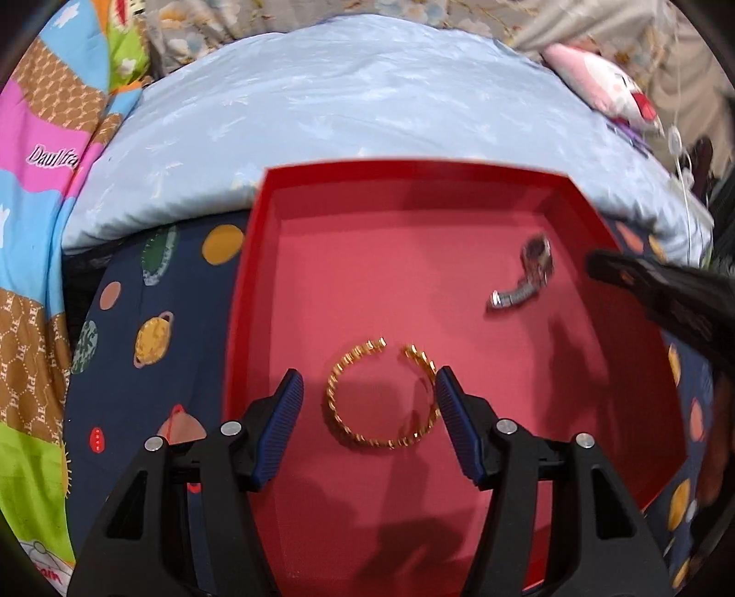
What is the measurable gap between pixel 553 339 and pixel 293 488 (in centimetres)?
17.8

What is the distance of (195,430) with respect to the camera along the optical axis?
0.12 m

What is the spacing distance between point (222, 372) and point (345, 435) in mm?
79

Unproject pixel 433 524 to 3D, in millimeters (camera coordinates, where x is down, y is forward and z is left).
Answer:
(112, 104, -33)

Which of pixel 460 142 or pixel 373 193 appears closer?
pixel 373 193

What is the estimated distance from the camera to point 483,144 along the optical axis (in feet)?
0.71

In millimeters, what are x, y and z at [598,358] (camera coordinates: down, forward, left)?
(43, 147, -164)

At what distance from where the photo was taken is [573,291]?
0.17 m

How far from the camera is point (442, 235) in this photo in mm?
195

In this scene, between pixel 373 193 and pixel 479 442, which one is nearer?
pixel 479 442

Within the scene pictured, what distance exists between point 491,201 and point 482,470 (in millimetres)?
198

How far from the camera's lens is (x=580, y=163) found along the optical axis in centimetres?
22.8

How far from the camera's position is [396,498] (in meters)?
0.11

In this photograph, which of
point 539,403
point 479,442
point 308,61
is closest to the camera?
point 479,442

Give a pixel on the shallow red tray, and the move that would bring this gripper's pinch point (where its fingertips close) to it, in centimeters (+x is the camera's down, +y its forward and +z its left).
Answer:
(257,221), offset (-7.7, 1.1, 6.0)

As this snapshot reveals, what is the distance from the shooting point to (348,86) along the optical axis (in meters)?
0.27

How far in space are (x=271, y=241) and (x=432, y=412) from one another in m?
0.14

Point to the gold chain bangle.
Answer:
(381, 397)

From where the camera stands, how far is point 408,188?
0.611ft
